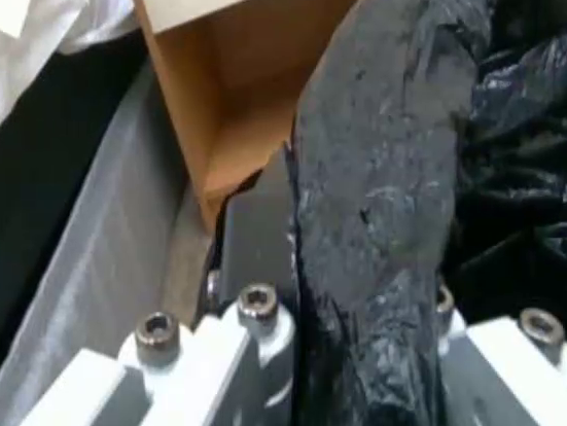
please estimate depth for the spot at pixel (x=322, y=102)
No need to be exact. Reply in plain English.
Roughly 124 millimetres from the viewpoint.
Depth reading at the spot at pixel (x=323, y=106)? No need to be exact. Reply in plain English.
Its depth is about 123 millimetres.
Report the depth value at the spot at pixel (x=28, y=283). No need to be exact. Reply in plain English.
Roughly 535 millimetres.
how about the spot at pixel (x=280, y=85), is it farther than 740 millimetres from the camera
yes
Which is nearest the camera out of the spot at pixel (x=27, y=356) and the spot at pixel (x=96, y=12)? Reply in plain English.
The spot at pixel (x=27, y=356) is in front.
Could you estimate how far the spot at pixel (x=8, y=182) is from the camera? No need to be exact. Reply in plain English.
Looks like 524 millimetres.
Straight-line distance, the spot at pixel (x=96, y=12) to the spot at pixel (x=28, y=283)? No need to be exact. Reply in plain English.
About 317 millimetres apart.
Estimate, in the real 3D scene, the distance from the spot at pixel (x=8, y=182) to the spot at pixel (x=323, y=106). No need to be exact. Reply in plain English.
Close to 502 millimetres.
